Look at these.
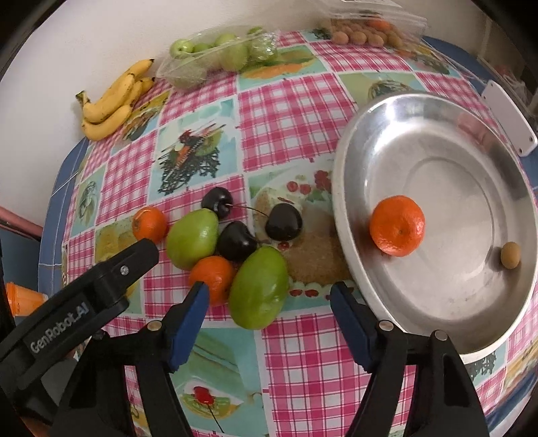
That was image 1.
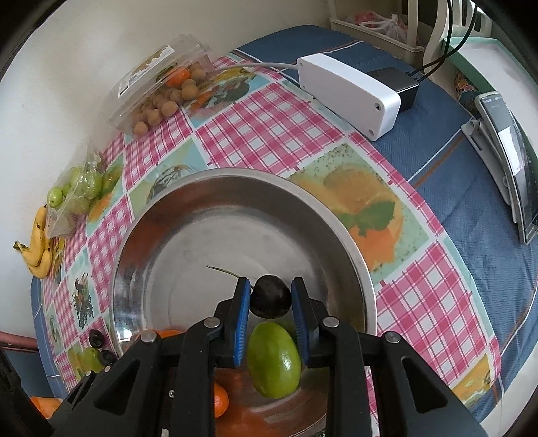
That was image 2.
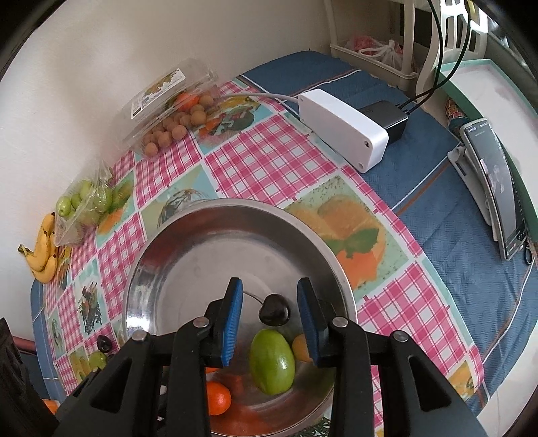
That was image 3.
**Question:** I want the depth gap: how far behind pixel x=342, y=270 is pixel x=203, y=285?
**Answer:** 58mm

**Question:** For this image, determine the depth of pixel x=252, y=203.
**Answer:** 178mm

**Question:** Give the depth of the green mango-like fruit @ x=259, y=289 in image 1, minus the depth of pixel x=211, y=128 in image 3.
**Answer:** -160mm

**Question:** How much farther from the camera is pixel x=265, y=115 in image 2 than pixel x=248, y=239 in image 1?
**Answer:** 54mm

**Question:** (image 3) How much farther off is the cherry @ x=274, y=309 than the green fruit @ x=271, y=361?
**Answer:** 25mm

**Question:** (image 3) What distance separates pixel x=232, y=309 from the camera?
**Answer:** 92mm

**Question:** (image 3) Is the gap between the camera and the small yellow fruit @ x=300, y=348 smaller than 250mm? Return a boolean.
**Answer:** true

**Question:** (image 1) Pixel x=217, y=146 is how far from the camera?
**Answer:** 197mm

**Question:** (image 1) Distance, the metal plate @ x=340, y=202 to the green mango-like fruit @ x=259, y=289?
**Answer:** 71mm

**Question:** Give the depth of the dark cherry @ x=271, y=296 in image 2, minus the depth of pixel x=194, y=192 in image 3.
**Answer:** -124mm

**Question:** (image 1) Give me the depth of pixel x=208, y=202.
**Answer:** 158mm

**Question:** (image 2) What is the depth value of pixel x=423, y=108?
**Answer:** 155mm

